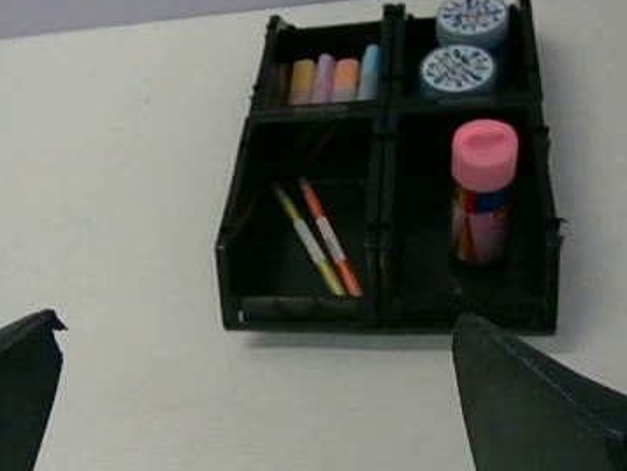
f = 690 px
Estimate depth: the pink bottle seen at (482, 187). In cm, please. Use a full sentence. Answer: Measured from the camera, the pink bottle seen at (482, 187) is 47.2 centimetres away.
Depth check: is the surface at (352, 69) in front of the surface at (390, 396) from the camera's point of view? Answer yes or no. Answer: no
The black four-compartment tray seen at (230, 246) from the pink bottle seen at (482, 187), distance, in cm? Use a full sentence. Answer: The 3D distance between the black four-compartment tray seen at (230, 246) and the pink bottle seen at (482, 187) comes to 18.7 centimetres.
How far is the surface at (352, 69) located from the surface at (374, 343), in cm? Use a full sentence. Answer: The distance from the surface at (352, 69) to the surface at (374, 343) is 29.7 centimetres.
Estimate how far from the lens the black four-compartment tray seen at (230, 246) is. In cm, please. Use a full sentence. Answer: The distance from the camera to the black four-compartment tray seen at (230, 246) comes out to 52.0 centimetres.
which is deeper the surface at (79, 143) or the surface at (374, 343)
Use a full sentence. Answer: When the surface at (79, 143) and the surface at (374, 343) are compared by camera distance, the farther is the surface at (79, 143).
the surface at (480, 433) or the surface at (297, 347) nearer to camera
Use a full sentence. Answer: In this photo, of the surface at (480, 433) and the surface at (297, 347), the one closer to the camera is the surface at (480, 433).
